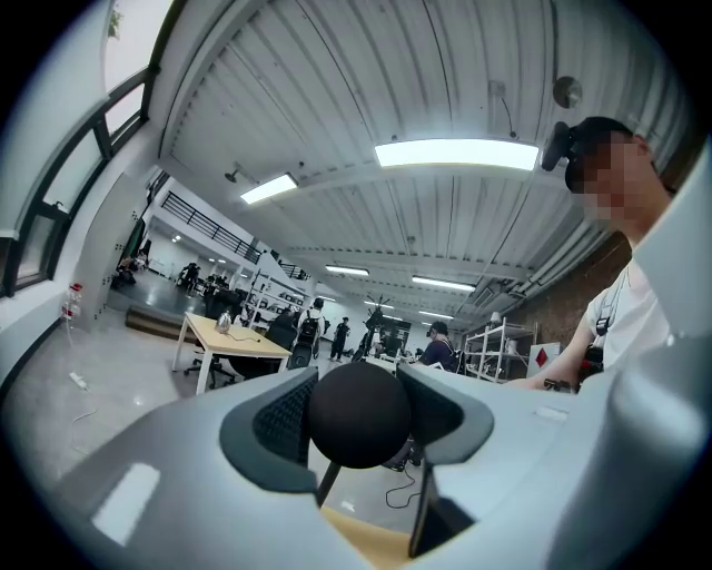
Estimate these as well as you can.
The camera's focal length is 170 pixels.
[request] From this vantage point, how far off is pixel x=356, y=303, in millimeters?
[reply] Looks like 5594 millimeters.
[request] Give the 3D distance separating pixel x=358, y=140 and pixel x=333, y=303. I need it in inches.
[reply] It comes to 192.4 inches.
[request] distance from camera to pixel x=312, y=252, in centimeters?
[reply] It's 420.5 centimeters away.
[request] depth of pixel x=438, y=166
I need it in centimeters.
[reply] Looks like 122.1 centimeters.
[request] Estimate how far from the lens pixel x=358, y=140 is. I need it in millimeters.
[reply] About 1329 millimeters from the camera.
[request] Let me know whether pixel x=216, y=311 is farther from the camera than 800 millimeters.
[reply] yes
